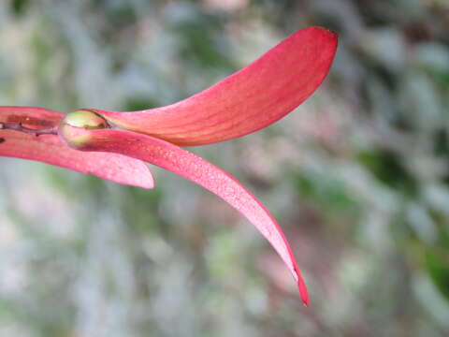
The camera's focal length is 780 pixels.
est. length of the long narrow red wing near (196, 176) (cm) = 4.5
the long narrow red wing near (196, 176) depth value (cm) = 12.0
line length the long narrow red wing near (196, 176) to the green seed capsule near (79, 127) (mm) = 21
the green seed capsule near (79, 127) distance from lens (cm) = 12.6
